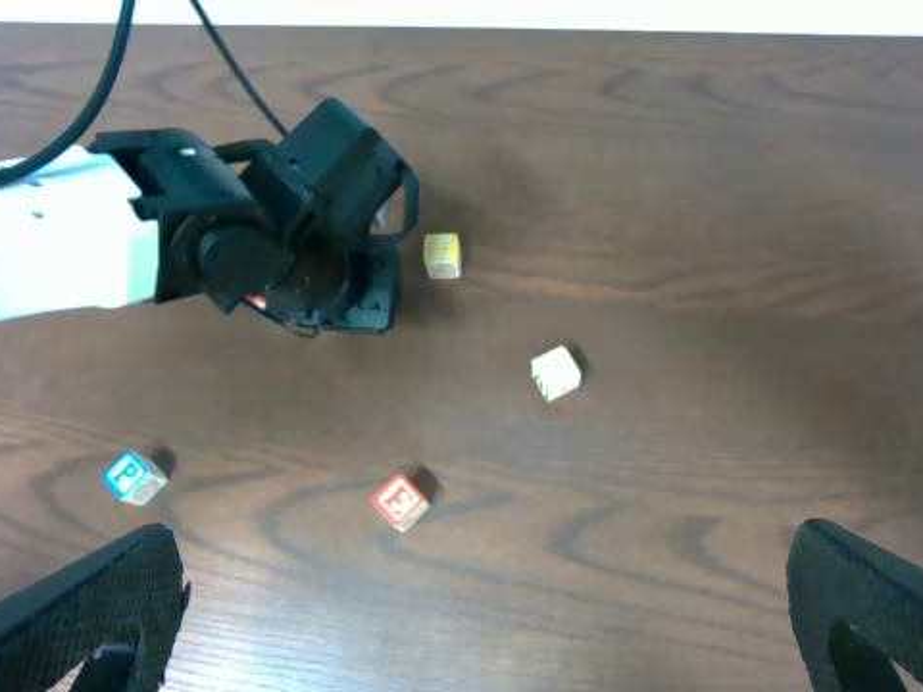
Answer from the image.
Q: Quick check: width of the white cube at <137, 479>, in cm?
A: 4cm
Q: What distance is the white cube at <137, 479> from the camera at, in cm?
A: 50cm
